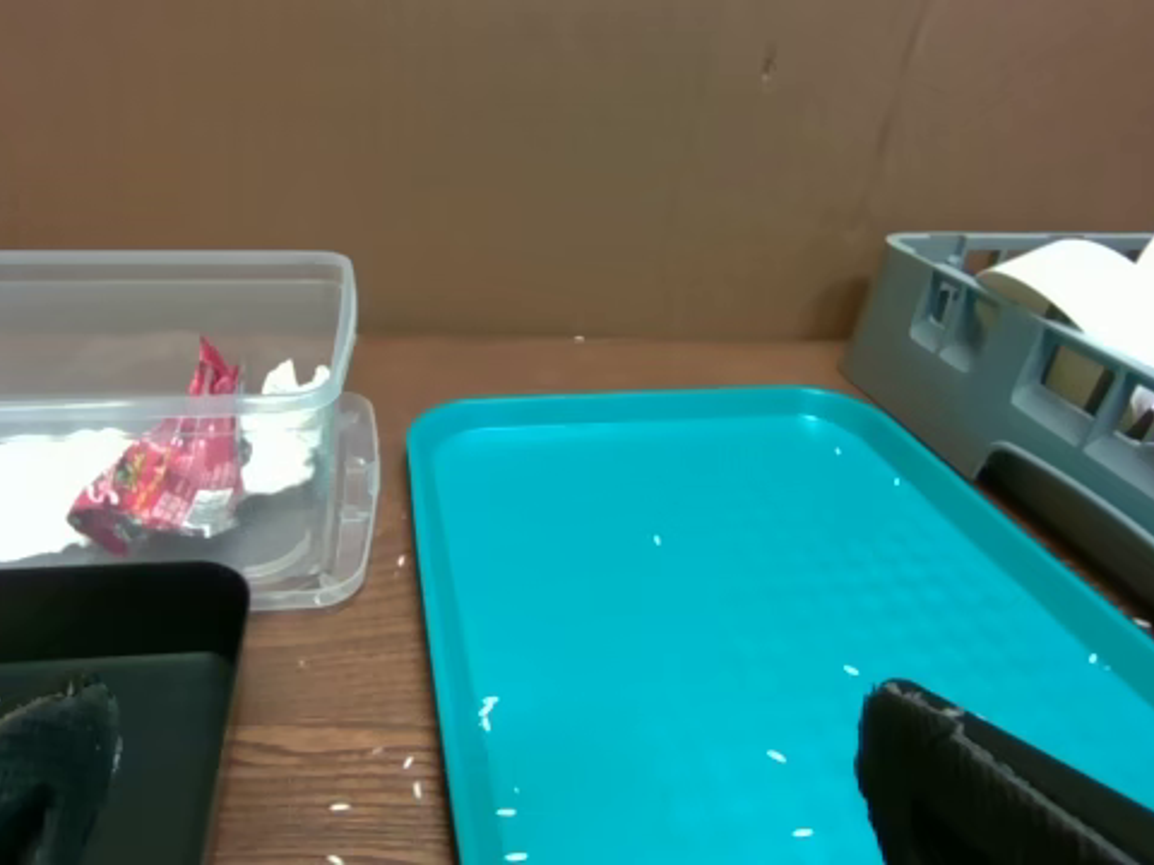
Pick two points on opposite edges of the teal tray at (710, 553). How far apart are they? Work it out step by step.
Real span ~ 30.7 cm
Edge pixels: (430, 628), (1132, 623)
Span in pixels = sqrt((1132 - 430)**2 + (628 - 623)**2) = 702 px
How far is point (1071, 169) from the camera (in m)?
0.576
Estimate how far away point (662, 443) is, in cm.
47.9
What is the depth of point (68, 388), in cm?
45.0
